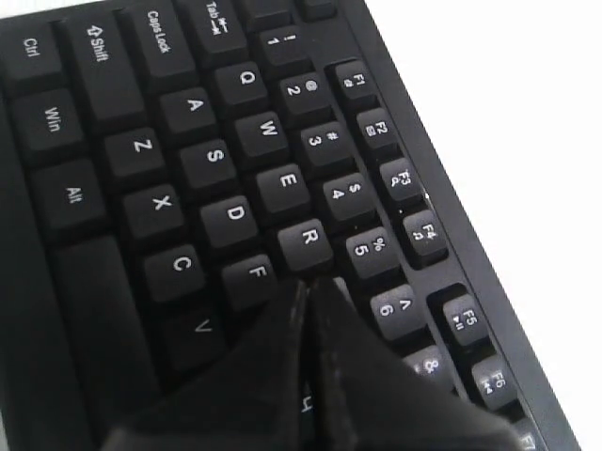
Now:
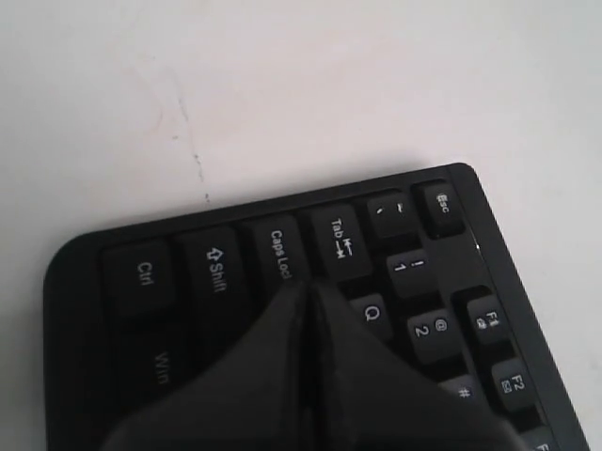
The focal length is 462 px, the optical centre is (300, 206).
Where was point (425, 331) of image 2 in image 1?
[297, 91]
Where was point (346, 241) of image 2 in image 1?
[221, 20]
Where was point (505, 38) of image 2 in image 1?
out of view
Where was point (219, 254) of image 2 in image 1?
[99, 31]
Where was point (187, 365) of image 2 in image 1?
[75, 119]
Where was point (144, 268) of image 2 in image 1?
[29, 44]
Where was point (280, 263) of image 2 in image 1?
[158, 38]
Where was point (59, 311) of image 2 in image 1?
out of view
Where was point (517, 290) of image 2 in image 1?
[386, 61]
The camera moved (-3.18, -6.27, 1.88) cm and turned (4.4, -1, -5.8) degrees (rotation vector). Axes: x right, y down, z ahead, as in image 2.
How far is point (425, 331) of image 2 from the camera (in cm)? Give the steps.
Same point in image 1: (297, 91)
Lens distortion: small
With the camera's turn undone = (297, 91) rotated by (-4.4, 1, 5.8) degrees = (315, 129)
Parallax in y = 129 - 331 = -202 px
Pixels from centre = 129 - 206 = -77 px
Depth = (focal length * move down - pixels from centre * move ahead) / parallax = (462 * (-6.27) - (-77) * 1.88) / (-202) = (-2896.74 - (-144.76)) / (-202) = -2751.98 / (-202) = 13.6 cm
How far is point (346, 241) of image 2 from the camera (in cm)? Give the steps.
Same point in image 1: (221, 20)
Lens distortion: small
With the camera's turn undone = (221, 20) rotated by (-4.4, 1, 5.8) degrees = (248, 54)
Parallax in y = 54 - 241 = -187 px
Pixels from centre = 54 - 206 = -152 px
Depth = (focal length * move down - pixels from centre * move ahead) / parallax = (462 * (-6.27) - (-152) * 1.88) / (-187) = (-2896.74 - (-285.76)) / (-187) = -2610.98 / (-187) = 14.0 cm
